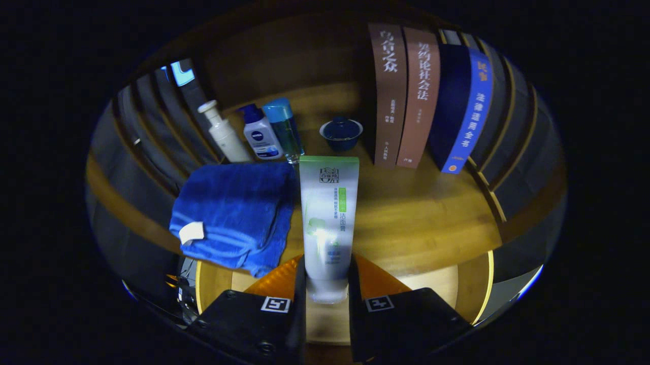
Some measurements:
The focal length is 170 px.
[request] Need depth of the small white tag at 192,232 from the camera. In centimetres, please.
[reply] 14.9
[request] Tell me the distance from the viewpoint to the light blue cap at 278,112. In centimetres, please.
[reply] 20.0
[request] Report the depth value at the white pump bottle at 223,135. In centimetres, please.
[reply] 23.4
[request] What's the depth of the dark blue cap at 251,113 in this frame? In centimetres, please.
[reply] 23.0
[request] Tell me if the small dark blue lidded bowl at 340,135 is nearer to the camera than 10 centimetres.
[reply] No.
